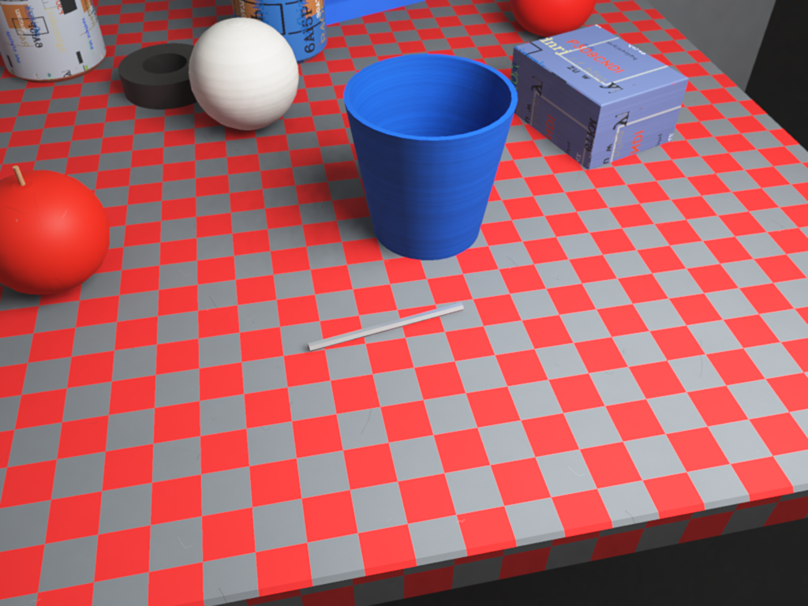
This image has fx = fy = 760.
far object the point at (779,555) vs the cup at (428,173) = The point at (779,555)
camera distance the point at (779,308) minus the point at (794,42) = -180.5 cm
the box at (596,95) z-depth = 47.0 cm
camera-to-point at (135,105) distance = 55.3 cm
